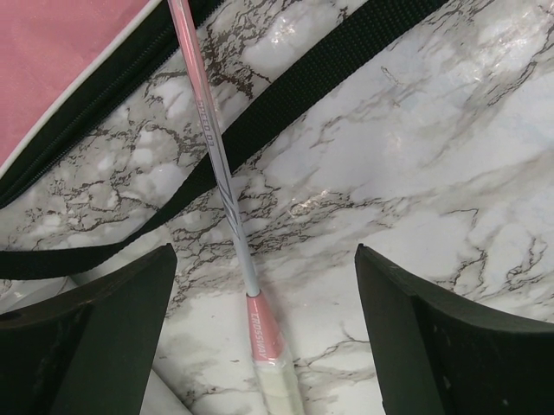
How far ahead along the tool axis is the black strap at (x=382, y=21) from the TCP?
(a) 12.4 cm
(b) 26.4 cm
(c) 5.8 cm
(c)
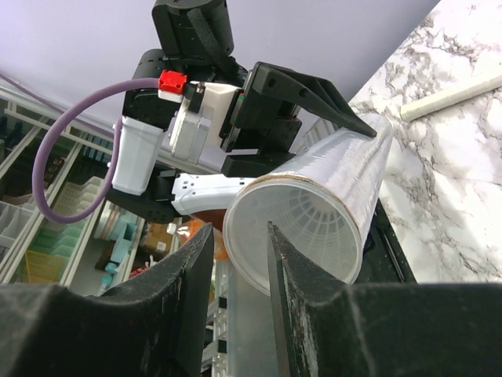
How far ahead along the tool axis is the white tube at (x=480, y=84) from the TCP?
(a) 57.4 cm
(b) 14.1 cm
(c) 7.0 cm
(d) 28.4 cm
(d)
